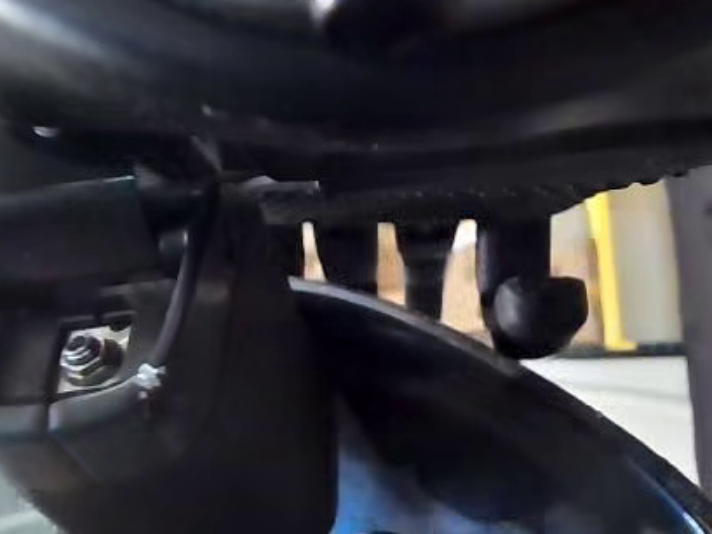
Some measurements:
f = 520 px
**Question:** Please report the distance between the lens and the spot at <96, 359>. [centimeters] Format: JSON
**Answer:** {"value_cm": 6.0}

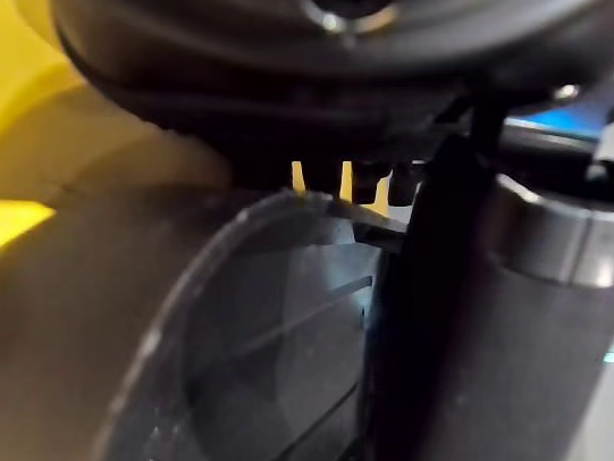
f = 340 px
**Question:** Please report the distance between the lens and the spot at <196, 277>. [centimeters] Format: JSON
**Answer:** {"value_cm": 5.0}

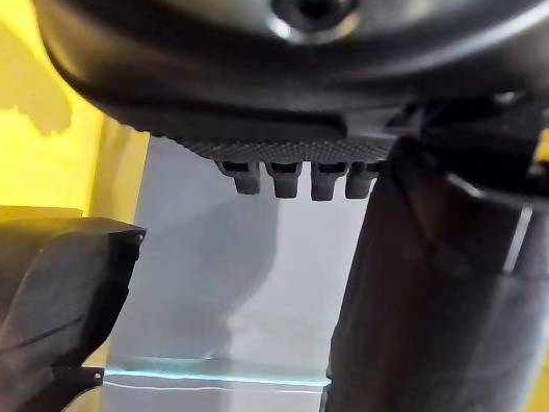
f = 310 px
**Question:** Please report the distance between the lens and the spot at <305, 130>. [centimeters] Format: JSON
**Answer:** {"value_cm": 6.4}

